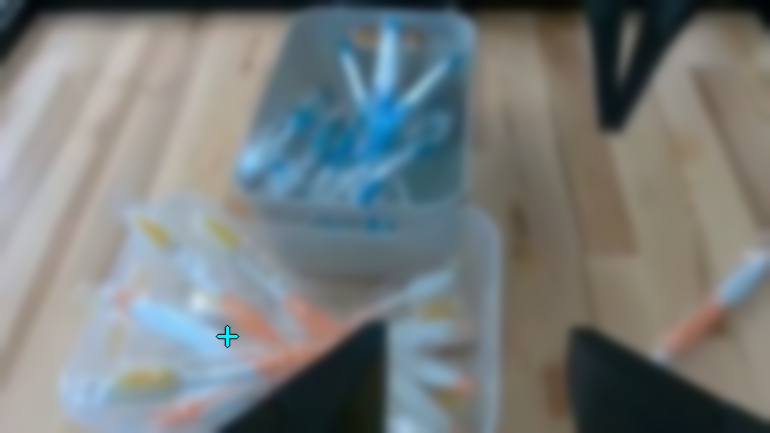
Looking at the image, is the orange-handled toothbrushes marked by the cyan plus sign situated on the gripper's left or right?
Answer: left
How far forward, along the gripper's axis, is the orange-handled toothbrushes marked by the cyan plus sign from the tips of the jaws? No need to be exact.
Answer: about 0.16 m
